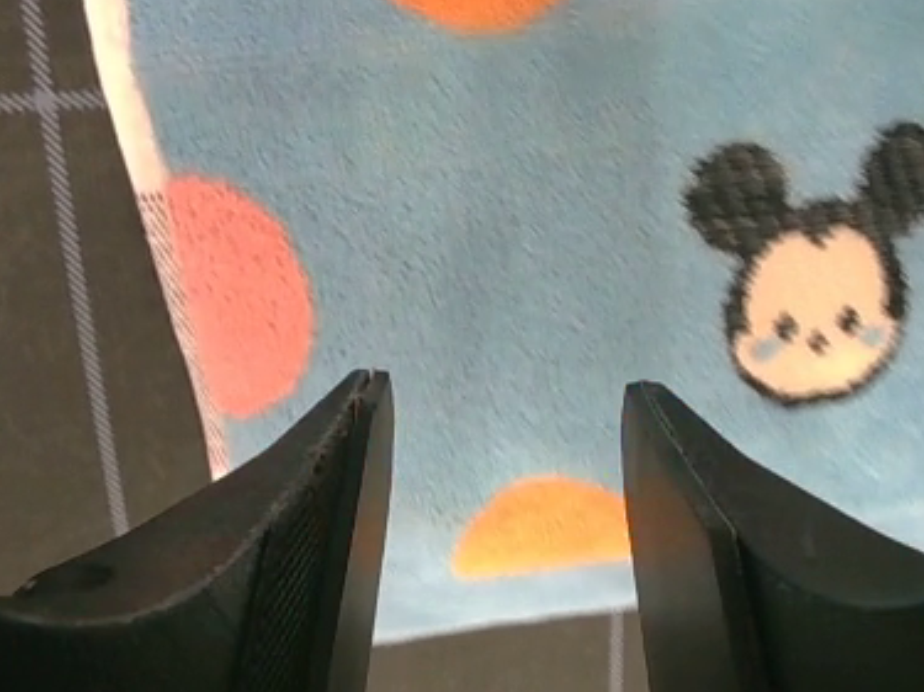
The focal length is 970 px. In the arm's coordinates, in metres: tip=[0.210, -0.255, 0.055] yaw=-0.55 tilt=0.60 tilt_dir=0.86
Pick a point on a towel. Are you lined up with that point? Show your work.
Towel: pixel (816, 60)
Where the gripper would land if it went straight down: (482, 315)
Offset right in the picture ≈ 0.063 m
Offset up in the picture ≈ 0.049 m
Picture right, in the arm's axes = (cos(yaw), sin(yaw)) = (cos(-0.55), sin(-0.55)) = (0.853, -0.523)
Picture up, in the arm's axes = (-sin(yaw), cos(yaw)) = (0.523, 0.853)
Move = offset right * picture right + offset up * picture up = 0.063 * (0.853, -0.523) + 0.049 * (0.523, 0.853) = (0.079, 0.009) m
Goal = tip + move = (0.210, -0.255) + (0.079, 0.009) = (0.289, -0.246) m
Length of the move = sqrt(0.079^2 + 0.009^2) = 0.080 m
Lined up (within 0.02 m)? 0.080 >= 0.02, so no
